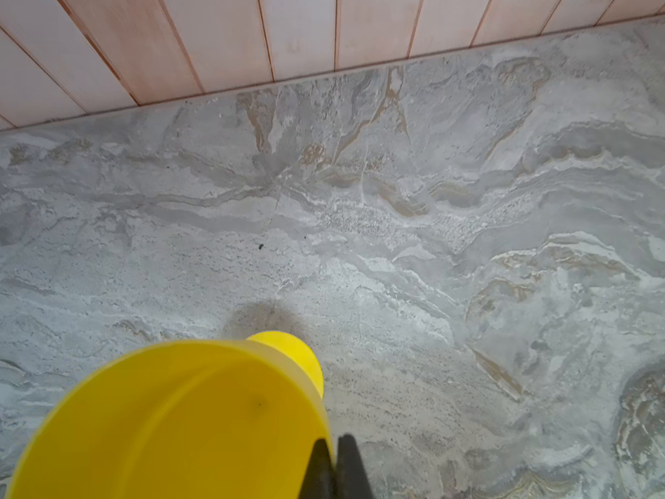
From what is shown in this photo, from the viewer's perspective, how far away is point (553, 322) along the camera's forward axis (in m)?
0.276

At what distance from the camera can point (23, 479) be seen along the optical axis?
82 millimetres

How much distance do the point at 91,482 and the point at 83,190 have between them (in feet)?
0.893

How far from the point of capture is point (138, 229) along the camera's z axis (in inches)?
11.42

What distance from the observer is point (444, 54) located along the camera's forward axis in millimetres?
347

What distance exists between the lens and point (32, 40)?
26.4 centimetres

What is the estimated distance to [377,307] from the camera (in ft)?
0.910

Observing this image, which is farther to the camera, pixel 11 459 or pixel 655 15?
pixel 655 15

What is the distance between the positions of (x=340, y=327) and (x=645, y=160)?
0.318 m

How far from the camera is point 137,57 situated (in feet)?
0.970

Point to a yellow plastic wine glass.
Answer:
[166, 449]

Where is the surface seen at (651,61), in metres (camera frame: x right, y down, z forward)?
(0.317, -0.174, 0.339)

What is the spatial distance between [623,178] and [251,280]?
13.64 inches

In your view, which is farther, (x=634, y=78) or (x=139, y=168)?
(x=634, y=78)

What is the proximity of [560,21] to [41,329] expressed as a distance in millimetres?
561

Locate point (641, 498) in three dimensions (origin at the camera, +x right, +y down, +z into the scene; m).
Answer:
(0.238, 0.179, 0.247)

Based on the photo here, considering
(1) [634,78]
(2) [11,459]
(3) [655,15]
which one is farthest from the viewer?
(3) [655,15]

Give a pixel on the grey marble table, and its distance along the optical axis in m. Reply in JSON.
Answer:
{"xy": [382, 191], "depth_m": 0.301}

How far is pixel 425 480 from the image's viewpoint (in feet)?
0.812
